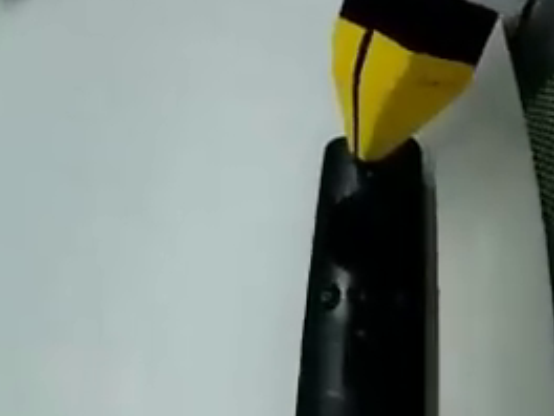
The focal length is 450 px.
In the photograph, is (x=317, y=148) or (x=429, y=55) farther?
(x=317, y=148)

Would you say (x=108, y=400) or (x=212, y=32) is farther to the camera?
(x=212, y=32)

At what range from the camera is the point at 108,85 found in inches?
9.74

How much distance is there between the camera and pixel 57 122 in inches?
9.40

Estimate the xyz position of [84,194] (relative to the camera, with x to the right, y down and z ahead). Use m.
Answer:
(-0.094, -0.008, 0.202)

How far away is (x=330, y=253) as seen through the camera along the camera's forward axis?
0.136 meters

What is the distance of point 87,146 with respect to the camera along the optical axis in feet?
0.723

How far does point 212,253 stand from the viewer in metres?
0.170

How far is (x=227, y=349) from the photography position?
0.148 metres

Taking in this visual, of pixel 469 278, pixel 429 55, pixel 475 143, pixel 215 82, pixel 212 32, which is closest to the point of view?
pixel 429 55

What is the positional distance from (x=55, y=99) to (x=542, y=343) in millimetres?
289

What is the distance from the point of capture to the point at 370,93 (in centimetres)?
13.5

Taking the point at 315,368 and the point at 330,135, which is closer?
the point at 315,368

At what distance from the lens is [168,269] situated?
17.0 cm

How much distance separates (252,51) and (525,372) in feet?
0.672

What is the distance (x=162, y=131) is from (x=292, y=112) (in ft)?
0.212

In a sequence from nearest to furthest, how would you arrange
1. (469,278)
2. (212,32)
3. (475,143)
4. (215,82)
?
(469,278) < (475,143) < (215,82) < (212,32)

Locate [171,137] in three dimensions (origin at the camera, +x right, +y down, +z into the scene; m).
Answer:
(-0.052, -0.034, 0.210)

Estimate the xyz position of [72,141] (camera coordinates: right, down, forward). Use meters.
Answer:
(-0.114, -0.038, 0.225)

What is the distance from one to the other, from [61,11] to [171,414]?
1.142ft

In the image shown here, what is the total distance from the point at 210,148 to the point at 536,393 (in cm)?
16.6

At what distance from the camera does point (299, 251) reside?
164mm
